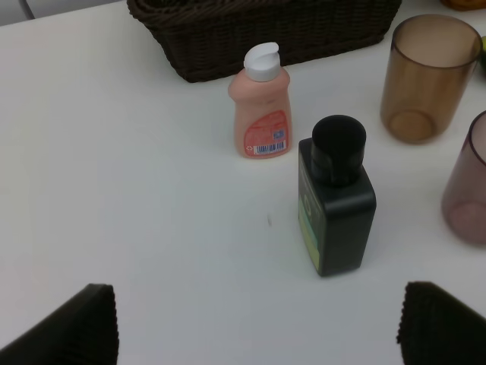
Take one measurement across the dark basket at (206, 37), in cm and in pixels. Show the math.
Real span ≈ 25.0 cm
Edges: (158, 41), (380, 41)
Span in the image = 380 - 158 = 222 px
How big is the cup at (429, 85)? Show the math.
Real span ≈ 11.2 cm
Edges: (420, 142), (441, 15)
Span in the image = √((441 - 420)² + (142 - 15)²) = 129 px
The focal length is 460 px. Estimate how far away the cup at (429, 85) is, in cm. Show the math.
Depth = focal length · real span / span in the image = 460 · 11.2 / 129 = 39.9 cm
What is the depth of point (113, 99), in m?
0.515
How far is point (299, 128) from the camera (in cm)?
47.6
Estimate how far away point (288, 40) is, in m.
0.498
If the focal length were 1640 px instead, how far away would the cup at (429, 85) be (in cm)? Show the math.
Depth = focal length · real span / span in the image = 1640 · 11.2 / 129 = 142.4 cm
